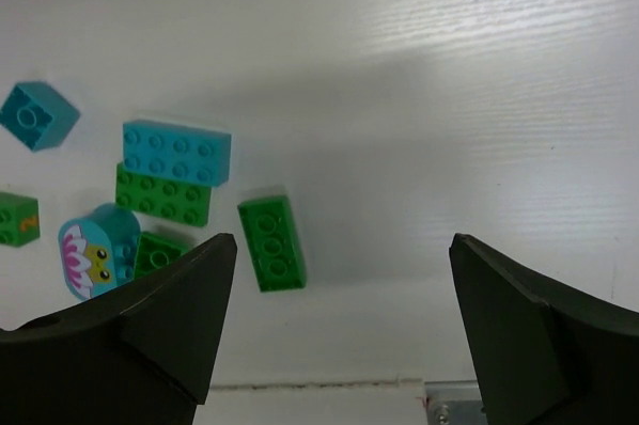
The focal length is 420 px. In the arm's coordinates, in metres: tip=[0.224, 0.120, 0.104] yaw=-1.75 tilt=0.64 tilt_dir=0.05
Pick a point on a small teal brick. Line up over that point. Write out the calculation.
Small teal brick: pixel (36, 113)
Spot straight below the gripper: (375, 170)
Gap right in the image ≈ -0.210 m
Gap up in the image ≈ 0.035 m
Image right, in the arm's axes = (cos(yaw), sin(yaw)) = (cos(-1.75), sin(-1.75)) = (-0.178, -0.984)
Image up, in the arm's axes = (-sin(yaw), cos(yaw)) = (0.984, -0.178)
Move = gap right · image right + gap up · image up = -0.210 · (-0.178, -0.984) + 0.035 · (0.984, -0.178) = (0.072, 0.200) m
Goal = tip + move = (0.224, 0.120) + (0.072, 0.200) = (0.296, 0.320) m
Distance to move = √(0.072² + 0.200²) = 0.213 m
Lined up before the move (within 0.02 m)? 0.213 ≥ 0.02, so no
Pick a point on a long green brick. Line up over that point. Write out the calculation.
Long green brick: pixel (182, 202)
Spot straight below the gripper: (375, 170)
Gap right in the image ≈ -0.125 m
Gap up in the image ≈ -0.023 m
Image right, in the arm's axes = (cos(yaw), sin(yaw)) = (cos(-1.75), sin(-1.75)) = (-0.178, -0.984)
Image up, in the arm's axes = (-sin(yaw), cos(yaw)) = (0.984, -0.178)
Move = gap right · image right + gap up · image up = -0.125 · (-0.178, -0.984) + (-0.023) · (0.984, -0.178) = (0.000, 0.127) m
Goal = tip + move = (0.224, 0.120) + (0.000, 0.127) = (0.224, 0.247) m
Distance to move = √(0.000² + 0.127²) = 0.127 m
Lined up before the move (within 0.02 m)? 0.127 ≥ 0.02, so no
